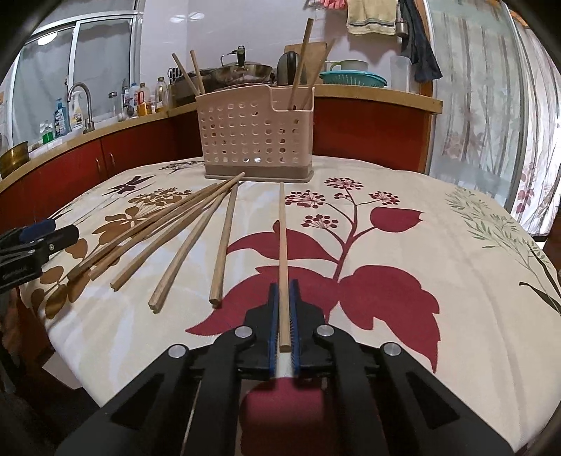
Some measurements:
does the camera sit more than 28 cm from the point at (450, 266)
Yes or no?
No
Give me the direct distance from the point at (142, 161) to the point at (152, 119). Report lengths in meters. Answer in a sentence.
The distance of the point at (142, 161) from the point at (152, 119) is about 0.213 m.
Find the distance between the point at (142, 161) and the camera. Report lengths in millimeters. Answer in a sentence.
From where the picture was taken, the point at (142, 161) is about 816 mm away.
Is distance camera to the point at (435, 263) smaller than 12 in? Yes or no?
Yes
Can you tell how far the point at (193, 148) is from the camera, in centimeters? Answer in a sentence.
Relative to the camera, the point at (193, 148) sits at a depth of 89.1 cm.
